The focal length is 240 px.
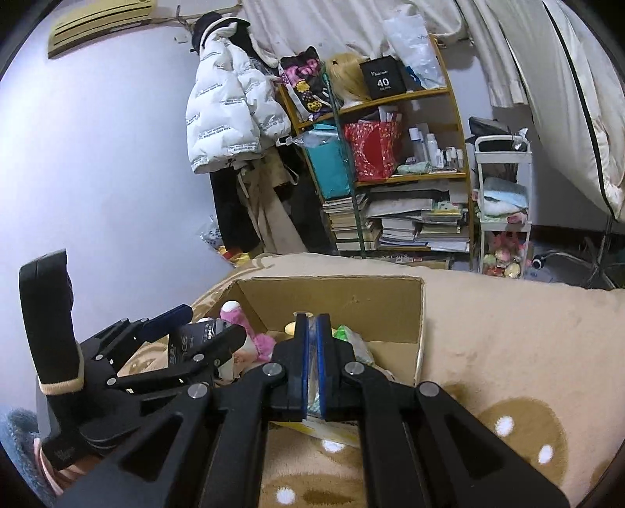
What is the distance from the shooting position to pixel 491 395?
0.556ft

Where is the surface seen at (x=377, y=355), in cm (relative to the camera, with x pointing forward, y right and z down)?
(27.4, 8.1, 11.9)

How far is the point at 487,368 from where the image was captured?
19.9 cm

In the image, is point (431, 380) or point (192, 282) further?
point (192, 282)

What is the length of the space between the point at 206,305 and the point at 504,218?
2.982 feet

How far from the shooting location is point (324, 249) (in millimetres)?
1307

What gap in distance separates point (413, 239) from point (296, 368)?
103.5 centimetres

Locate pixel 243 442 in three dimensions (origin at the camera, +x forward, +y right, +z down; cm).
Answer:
(4.6, -1.7, 4.6)

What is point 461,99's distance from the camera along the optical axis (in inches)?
28.63

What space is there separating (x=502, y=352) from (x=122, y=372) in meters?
0.72

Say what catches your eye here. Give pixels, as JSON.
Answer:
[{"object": "clear plastic bag", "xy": [313, 371]}]

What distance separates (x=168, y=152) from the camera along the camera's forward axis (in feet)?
3.49

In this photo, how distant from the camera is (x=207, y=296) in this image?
1.943 ft

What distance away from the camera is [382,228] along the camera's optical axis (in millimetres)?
1087

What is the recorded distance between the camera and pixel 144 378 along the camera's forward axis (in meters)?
0.10

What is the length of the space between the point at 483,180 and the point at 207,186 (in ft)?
4.49

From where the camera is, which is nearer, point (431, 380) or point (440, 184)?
point (431, 380)

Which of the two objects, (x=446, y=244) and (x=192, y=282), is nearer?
(x=446, y=244)
